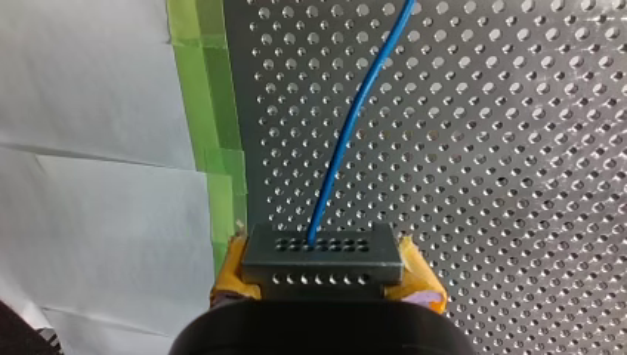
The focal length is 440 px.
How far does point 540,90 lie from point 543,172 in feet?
0.23

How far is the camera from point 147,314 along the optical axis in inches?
22.03

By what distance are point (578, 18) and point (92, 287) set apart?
0.59 metres

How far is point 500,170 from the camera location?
1.247 ft

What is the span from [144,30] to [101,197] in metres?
0.19

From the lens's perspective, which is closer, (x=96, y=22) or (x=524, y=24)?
(x=524, y=24)

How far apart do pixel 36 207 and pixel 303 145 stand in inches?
13.09

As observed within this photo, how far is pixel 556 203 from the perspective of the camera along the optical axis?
1.258ft

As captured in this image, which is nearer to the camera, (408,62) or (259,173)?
(408,62)

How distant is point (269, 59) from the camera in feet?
1.24

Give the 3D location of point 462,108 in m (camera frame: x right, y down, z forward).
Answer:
(0.121, -0.067, 0.367)

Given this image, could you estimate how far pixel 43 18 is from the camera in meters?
0.41

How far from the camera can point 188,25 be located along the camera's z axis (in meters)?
0.38

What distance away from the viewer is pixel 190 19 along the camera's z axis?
0.38m

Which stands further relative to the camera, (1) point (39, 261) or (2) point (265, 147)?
(1) point (39, 261)

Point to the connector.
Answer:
(321, 256)

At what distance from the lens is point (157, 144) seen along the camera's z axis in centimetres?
43.7

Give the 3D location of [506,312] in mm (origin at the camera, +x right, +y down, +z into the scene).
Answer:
(190, 122, 445)
